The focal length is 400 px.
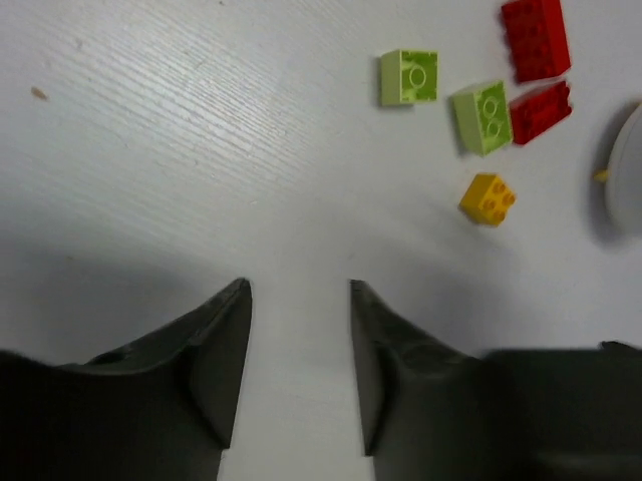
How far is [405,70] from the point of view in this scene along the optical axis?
249 mm

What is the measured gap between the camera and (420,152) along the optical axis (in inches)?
11.38

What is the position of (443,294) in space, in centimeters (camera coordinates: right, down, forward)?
(11.0, 4.2, 33.1)

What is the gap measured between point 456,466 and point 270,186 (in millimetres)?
207

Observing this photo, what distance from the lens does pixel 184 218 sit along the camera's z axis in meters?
0.223

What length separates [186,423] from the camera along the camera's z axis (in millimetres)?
79

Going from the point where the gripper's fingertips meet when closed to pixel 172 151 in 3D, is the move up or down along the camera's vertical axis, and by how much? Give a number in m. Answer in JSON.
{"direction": "up", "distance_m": 0.067}

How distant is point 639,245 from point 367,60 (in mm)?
432

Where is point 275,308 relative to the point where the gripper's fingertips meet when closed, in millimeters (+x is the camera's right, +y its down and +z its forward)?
(-20, 26, 112)

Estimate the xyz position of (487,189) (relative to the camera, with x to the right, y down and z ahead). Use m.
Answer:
(0.134, -0.042, 0.304)

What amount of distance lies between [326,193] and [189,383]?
19.4cm

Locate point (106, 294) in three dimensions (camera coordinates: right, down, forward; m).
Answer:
(-0.112, 0.027, 0.213)

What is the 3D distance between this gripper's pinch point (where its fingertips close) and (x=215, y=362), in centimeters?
5.5

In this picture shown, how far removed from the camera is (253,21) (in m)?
0.217

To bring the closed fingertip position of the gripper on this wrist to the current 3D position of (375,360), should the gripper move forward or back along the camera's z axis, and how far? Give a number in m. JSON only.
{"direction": "back", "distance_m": 0.058}

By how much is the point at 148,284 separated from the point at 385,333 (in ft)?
0.559

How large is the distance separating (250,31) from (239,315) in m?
0.166

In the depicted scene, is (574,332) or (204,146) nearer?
(204,146)

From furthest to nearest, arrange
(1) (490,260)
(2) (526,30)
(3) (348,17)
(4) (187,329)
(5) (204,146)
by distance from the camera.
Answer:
(1) (490,260) → (2) (526,30) → (3) (348,17) → (5) (204,146) → (4) (187,329)

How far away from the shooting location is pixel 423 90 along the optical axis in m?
0.257

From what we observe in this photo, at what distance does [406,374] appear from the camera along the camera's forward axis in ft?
0.206

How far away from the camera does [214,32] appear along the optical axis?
210 millimetres

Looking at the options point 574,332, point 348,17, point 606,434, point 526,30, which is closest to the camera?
point 606,434

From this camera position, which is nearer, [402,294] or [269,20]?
[269,20]

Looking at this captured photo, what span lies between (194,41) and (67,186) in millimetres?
99

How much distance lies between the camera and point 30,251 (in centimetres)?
19.3
